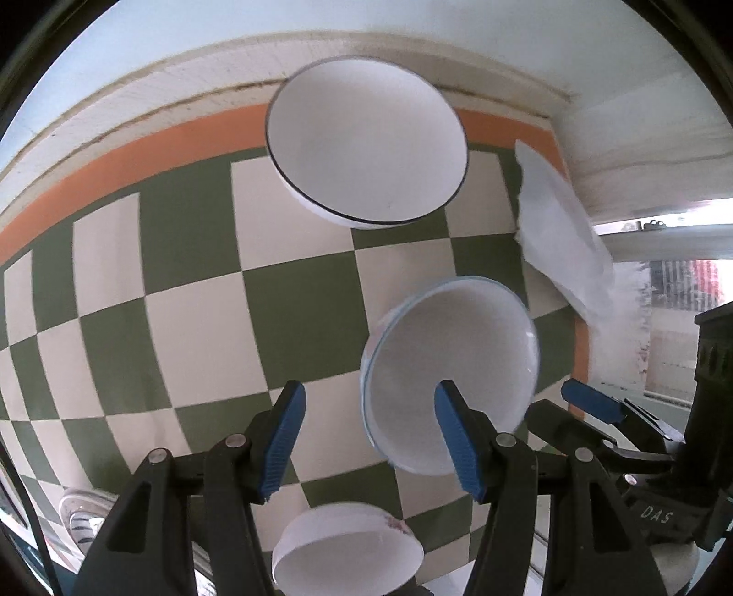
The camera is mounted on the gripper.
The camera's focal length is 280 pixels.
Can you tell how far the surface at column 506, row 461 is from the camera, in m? 0.062
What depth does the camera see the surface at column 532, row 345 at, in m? 0.170
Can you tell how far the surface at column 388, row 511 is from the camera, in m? 0.224
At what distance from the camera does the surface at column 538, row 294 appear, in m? 0.247
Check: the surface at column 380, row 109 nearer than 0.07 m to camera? no
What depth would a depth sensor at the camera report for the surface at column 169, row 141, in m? 0.162
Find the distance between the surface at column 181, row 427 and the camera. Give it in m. 0.177
